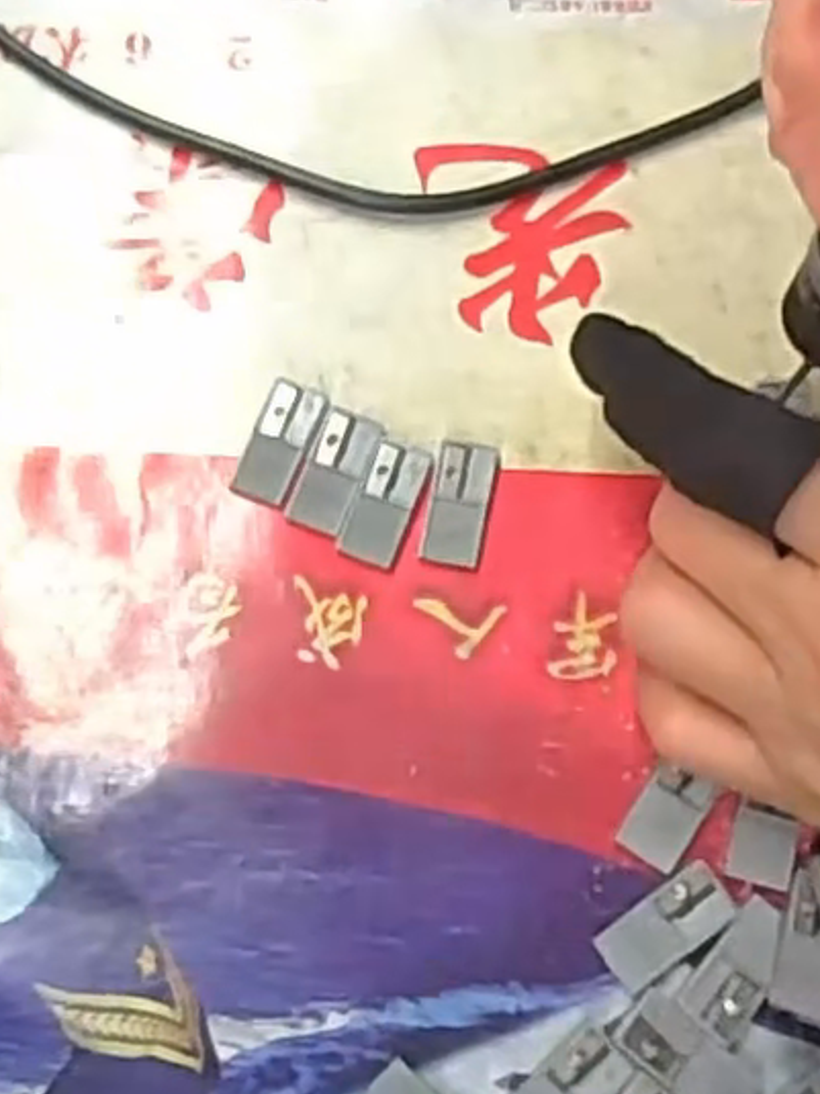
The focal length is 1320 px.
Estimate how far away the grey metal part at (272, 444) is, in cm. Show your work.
Opposite edges: (302, 386), (253, 502)
Physical size ≈ 2.8 cm
Size in the image = √((302 − 253)² + (502 − 386)²) = 126 px
Distance from the camera = focal length × physical size ÷ size in the image = 1320 × 2.8 ÷ 126 = 29.3 cm
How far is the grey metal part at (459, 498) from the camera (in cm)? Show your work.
Opposite edges: (471, 443), (448, 567)
Physical size ≈ 2.8 cm
Size in the image = √((471 − 448)² + (567 − 443)²) = 126 px
Distance from the camera = focal length × physical size ÷ size in the image = 1320 × 2.8 ÷ 126 = 29.3 cm
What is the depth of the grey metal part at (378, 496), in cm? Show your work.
Opposite edges: (408, 445), (362, 563)
Physical size ≈ 2.8 cm
Size in the image = √((408 − 362)² + (563 − 445)²) = 127 px
Distance from the camera = focal length × physical size ÷ size in the image = 1320 × 2.8 ÷ 127 = 29.1 cm
